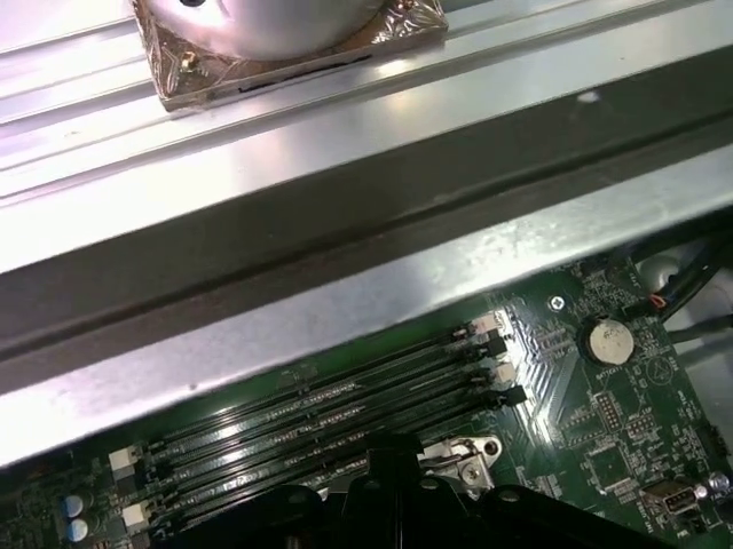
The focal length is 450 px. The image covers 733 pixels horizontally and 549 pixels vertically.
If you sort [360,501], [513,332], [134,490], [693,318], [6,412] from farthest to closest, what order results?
[693,318]
[513,332]
[134,490]
[360,501]
[6,412]

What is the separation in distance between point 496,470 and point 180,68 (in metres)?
0.25

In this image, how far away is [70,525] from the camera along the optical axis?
171mm

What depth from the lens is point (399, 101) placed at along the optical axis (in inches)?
9.75

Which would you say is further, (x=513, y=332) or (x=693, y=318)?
(x=693, y=318)

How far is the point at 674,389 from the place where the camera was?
201 mm

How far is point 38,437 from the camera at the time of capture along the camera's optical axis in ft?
0.14

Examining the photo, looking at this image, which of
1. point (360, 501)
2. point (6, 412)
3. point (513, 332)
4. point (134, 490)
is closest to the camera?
point (6, 412)

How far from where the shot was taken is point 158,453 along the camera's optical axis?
179mm

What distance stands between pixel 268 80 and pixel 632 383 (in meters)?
0.23

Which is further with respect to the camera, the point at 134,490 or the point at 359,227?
the point at 134,490

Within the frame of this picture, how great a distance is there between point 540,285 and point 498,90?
11.6cm

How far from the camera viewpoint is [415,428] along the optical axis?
0.622 ft

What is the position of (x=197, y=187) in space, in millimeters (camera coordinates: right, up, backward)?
(-87, 48, -232)

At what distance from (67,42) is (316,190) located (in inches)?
11.09

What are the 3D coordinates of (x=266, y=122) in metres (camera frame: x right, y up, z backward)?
(-0.054, 0.085, -0.243)

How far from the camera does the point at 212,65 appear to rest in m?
0.23

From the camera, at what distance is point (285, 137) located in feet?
0.79

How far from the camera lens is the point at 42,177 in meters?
0.23

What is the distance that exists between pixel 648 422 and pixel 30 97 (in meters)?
0.35

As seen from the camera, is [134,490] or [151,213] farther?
[151,213]

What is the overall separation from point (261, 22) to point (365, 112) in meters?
0.07

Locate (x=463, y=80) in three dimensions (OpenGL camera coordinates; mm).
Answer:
(54, 111, -251)
